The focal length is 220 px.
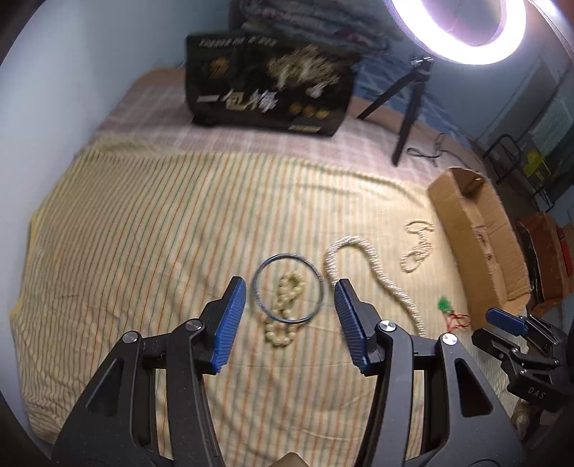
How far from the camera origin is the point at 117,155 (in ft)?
0.770

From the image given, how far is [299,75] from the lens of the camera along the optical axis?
0.809 ft

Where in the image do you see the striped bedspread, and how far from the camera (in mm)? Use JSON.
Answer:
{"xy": [151, 230], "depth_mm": 202}

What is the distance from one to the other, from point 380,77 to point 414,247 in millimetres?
731

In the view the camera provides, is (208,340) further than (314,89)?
No

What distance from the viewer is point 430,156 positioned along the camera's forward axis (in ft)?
1.283

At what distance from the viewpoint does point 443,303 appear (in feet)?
0.748

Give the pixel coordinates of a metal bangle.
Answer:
(289, 292)

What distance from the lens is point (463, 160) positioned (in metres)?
0.439

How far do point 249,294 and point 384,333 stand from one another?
149mm

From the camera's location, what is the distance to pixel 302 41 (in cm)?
20.4

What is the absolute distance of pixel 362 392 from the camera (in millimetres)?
168

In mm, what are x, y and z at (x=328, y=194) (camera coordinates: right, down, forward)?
(52, -41, 273)

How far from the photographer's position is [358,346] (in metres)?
0.071

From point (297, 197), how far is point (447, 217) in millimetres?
235

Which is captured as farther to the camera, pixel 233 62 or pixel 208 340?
pixel 233 62

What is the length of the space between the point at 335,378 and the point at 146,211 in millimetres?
263

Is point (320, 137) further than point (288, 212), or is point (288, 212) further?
point (320, 137)

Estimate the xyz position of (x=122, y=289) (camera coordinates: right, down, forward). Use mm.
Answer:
(-165, 62, 169)
